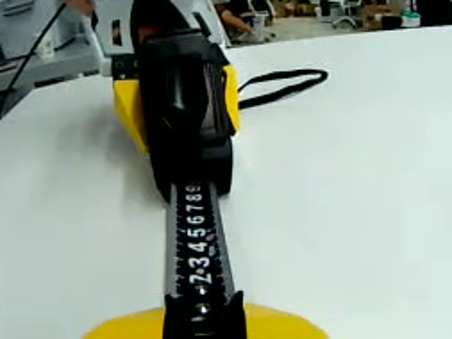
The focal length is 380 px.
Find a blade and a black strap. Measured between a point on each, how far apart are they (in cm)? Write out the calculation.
Blade: pixel (199, 279), depth ~ 12.8 cm
Black strap: pixel (318, 77), depth ~ 37.3 cm
Offset in the image plane ~ 15.9 cm
Depth offset = 37.3 - 12.8 = 24.5 cm
Straight-line distance = sqrt(offset in the image plane**2 + depth offset**2) = sqrt(15.9**2 + 24.5**2) = 29.2 cm
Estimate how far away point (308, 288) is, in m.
0.132
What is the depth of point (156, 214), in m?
0.194
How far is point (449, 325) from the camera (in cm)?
9.8
